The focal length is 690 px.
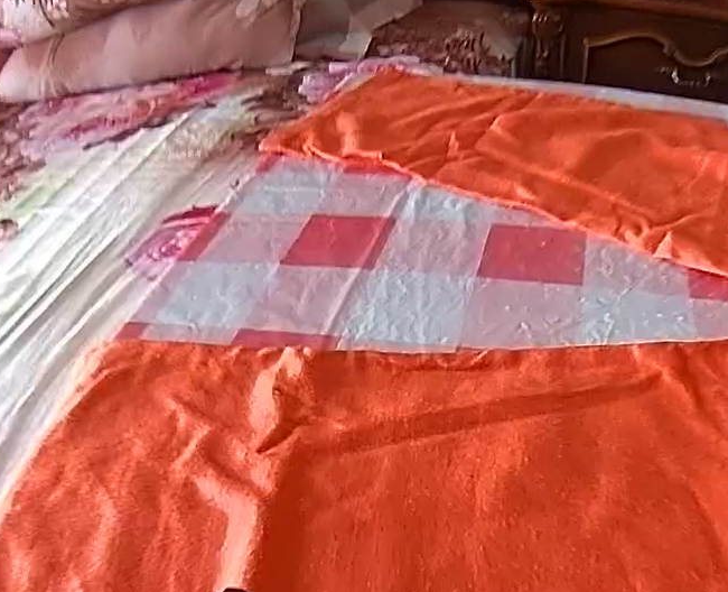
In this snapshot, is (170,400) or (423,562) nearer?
(423,562)

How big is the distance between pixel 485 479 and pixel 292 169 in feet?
1.001

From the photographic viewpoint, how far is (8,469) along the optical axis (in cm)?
47.5

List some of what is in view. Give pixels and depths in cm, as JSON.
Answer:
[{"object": "dark wooden nightstand", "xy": [671, 45], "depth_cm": 102.4}, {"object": "orange pants", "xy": [615, 450], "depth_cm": 25.4}, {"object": "red-and-white checked cloth", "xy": [425, 280], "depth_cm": 36.7}]

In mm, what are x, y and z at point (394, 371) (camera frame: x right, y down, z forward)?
(14, 34, 311)

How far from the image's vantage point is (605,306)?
1.093 ft

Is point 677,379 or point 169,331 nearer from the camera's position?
point 677,379

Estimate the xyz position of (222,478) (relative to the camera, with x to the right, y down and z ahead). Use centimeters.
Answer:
(-6.1, 7.2, 27.5)

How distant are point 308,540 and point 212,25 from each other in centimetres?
100.7

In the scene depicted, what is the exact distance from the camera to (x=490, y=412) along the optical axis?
280mm

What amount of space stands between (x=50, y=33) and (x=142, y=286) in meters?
0.778

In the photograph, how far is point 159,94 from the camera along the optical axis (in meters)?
1.091

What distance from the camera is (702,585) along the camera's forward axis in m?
0.201

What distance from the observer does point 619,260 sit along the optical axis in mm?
364

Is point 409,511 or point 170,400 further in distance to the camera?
point 170,400

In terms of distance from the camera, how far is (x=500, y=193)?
1.407 ft

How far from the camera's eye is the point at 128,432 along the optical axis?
305 millimetres

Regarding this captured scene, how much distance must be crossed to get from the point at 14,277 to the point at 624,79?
3.143 ft
